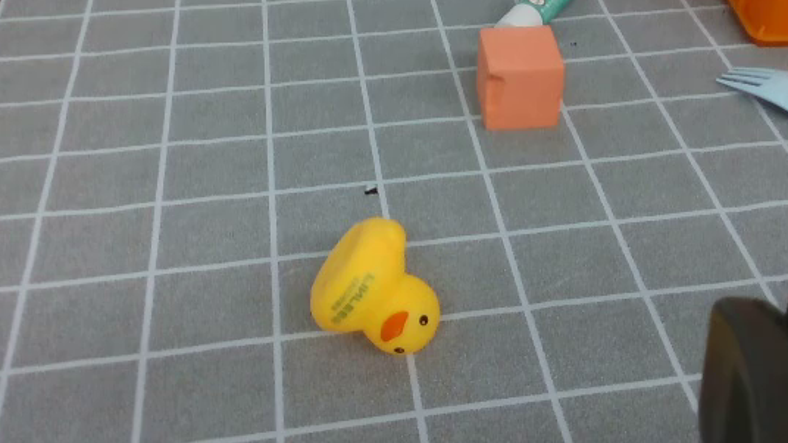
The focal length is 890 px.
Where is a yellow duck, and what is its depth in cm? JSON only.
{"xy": [363, 293], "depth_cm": 31.7}
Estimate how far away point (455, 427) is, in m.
0.32
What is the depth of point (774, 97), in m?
0.45
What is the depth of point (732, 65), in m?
0.48
